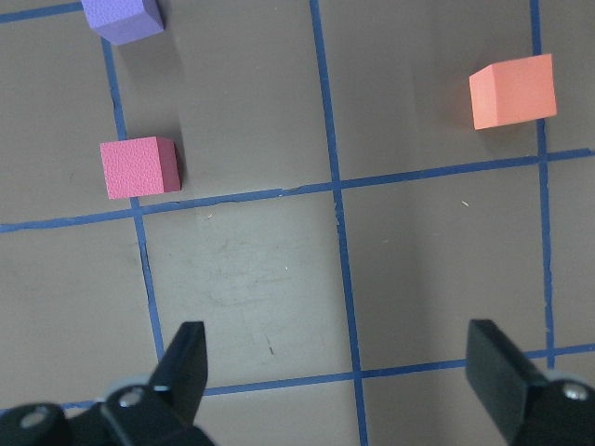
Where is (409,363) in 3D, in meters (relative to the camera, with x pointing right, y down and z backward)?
(0.130, 0.178, -0.544)

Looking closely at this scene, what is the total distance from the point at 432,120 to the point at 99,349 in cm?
49.5

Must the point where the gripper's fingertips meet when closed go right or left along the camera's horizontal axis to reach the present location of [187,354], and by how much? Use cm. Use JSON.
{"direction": "left", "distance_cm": 4.4}

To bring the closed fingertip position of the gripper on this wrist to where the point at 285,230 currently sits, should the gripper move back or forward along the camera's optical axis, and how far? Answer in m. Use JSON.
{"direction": "forward", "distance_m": 0.363}

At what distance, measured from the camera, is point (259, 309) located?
1.762 feet

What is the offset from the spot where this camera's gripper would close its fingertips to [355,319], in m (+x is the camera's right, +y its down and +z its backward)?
(0.051, 0.082, -0.378)

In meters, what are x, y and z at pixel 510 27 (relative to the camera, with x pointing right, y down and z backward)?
(0.230, -0.217, -0.484)

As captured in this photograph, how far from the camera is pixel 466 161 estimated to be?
1.661 feet

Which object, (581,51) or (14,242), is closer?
(581,51)

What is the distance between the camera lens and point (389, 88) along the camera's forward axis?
49.6 centimetres

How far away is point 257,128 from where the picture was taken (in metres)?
0.505

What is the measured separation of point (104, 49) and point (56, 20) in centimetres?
6.2

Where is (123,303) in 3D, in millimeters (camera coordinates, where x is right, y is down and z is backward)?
(-226, 102, -539)

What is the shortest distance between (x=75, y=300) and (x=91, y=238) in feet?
0.272

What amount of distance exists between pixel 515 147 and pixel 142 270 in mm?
467

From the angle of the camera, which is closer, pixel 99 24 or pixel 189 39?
pixel 99 24

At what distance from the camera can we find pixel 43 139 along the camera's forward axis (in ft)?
1.674

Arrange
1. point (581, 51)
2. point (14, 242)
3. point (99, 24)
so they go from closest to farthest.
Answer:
point (99, 24) < point (581, 51) < point (14, 242)

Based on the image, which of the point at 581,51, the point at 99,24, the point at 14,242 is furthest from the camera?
the point at 14,242

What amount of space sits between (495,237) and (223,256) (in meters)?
0.327

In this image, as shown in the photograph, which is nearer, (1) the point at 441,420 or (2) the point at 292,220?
(2) the point at 292,220

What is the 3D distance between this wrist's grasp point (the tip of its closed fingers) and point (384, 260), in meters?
0.376

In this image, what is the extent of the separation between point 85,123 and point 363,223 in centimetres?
34.8

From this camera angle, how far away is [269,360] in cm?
54.6

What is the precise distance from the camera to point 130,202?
1.706ft

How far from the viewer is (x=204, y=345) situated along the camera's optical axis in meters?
0.141

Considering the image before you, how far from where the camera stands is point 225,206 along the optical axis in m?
0.519
